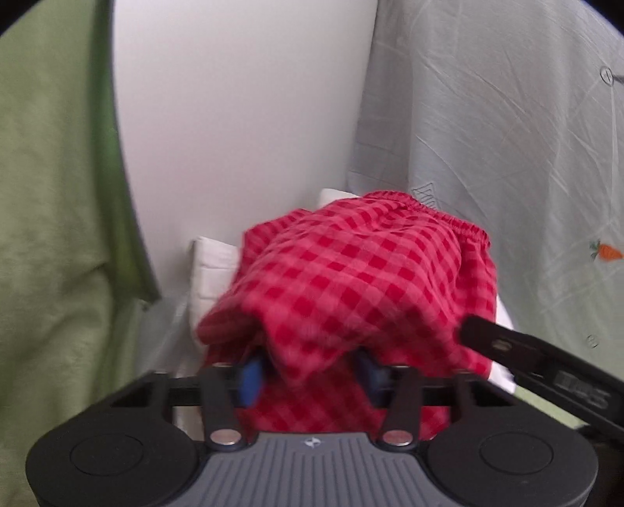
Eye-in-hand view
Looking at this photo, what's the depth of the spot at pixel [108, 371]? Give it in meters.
I'd estimate 0.267 meters.
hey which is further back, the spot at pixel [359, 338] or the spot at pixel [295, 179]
The farther one is the spot at pixel [295, 179].
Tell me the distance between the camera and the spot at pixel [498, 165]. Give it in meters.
0.345 meters from the camera.
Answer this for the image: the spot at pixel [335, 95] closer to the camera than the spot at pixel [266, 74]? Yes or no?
no
